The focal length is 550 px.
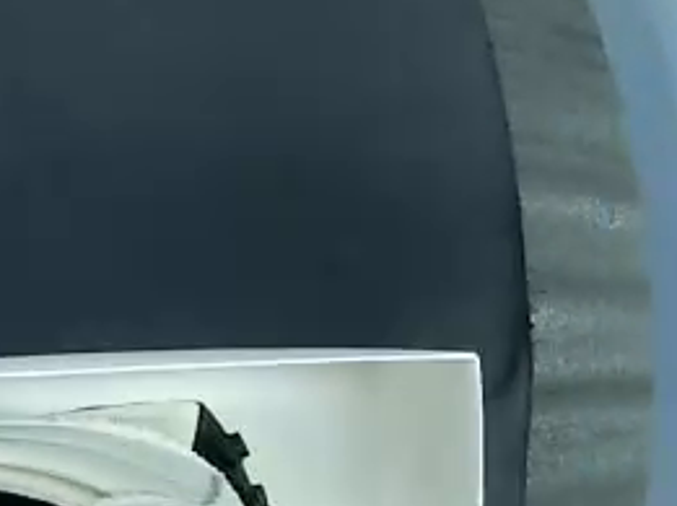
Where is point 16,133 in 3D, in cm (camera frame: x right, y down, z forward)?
(-20.0, -8.8, 30.6)

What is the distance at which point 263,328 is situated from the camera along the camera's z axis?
1.041ft

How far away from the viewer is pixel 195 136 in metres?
0.33

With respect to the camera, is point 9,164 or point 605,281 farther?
point 605,281

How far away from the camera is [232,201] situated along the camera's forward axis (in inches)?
12.89

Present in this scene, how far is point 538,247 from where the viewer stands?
1.211 ft

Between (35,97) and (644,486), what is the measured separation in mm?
531

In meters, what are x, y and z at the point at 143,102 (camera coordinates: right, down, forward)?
(-0.118, -0.101, 0.327)

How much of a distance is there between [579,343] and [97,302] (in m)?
0.32

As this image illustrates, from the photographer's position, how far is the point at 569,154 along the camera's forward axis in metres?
0.39

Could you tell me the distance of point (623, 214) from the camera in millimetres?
395

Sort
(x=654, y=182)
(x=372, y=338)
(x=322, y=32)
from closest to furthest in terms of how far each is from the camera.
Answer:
1. (x=372, y=338)
2. (x=322, y=32)
3. (x=654, y=182)

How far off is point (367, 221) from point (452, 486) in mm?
189

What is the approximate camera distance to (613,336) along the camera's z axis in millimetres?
373

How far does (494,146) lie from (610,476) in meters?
0.26

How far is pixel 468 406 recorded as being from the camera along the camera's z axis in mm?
191

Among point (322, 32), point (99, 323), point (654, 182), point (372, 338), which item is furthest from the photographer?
point (654, 182)

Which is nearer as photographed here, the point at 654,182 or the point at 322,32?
the point at 322,32

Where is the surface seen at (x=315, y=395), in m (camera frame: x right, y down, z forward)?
(-0.013, 0.082, 0.311)

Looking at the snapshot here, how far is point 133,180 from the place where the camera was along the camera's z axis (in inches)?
12.47

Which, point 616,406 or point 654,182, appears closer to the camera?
point 616,406

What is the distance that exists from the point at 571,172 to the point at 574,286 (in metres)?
0.09

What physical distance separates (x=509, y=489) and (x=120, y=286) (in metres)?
0.28
